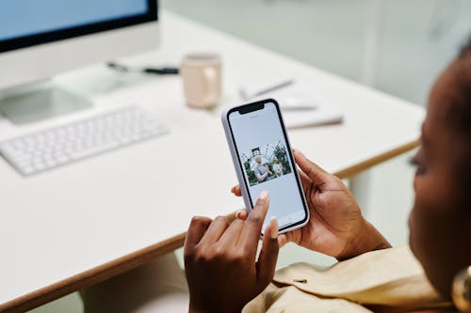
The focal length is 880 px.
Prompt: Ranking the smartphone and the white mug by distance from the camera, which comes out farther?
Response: the white mug

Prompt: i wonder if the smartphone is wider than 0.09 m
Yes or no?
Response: no

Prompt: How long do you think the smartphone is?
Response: 0.152 m

